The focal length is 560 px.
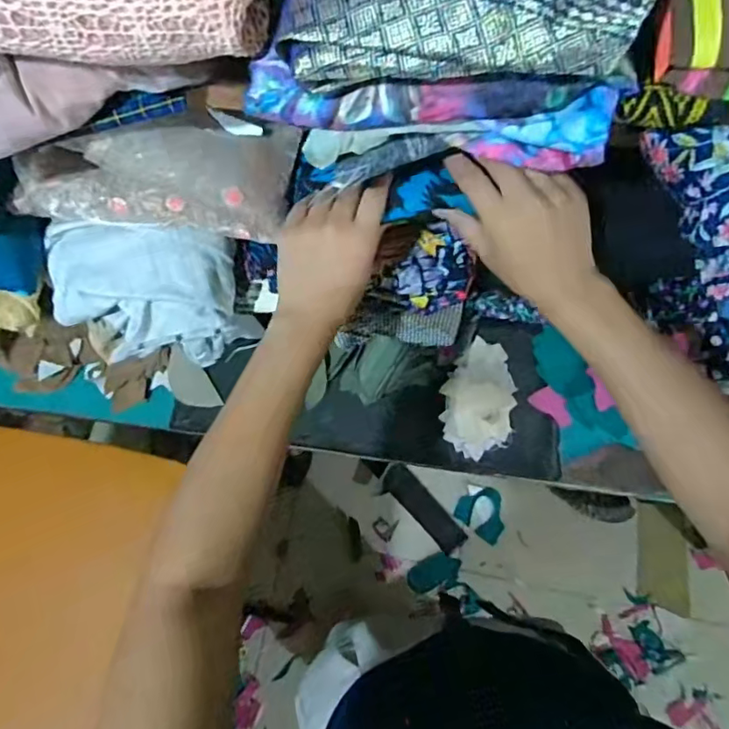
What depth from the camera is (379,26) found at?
0.266 metres

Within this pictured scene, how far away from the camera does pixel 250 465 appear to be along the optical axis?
0.361 meters

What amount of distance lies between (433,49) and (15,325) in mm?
491

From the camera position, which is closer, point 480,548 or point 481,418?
point 481,418

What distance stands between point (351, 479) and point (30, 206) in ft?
3.384

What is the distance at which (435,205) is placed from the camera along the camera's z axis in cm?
41.5

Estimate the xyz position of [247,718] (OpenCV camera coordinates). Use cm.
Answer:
(-25.3, 76.4, 121.5)

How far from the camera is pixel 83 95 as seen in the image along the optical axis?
1.179ft

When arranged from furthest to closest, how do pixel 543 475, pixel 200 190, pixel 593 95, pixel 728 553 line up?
pixel 543 475 > pixel 200 190 > pixel 728 553 > pixel 593 95

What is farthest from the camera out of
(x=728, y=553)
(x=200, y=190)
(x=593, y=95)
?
(x=200, y=190)

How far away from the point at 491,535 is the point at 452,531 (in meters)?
0.096

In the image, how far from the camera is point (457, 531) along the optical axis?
135.6cm

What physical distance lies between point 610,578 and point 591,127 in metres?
1.293

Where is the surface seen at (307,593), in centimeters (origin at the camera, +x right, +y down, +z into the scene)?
(-13.5, 54.6, 133.9)

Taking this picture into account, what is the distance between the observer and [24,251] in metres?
0.526

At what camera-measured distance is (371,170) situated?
1.217 ft

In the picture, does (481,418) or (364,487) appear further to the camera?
(364,487)

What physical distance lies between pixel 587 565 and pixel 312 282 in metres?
1.213

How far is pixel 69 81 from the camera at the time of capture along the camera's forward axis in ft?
1.159

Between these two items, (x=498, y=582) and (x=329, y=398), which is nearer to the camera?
(x=329, y=398)

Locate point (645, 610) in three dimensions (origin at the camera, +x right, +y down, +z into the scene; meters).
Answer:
(0.643, 0.563, 1.288)

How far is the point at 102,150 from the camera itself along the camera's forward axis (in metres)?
0.419

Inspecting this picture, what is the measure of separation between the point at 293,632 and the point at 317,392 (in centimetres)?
78.2
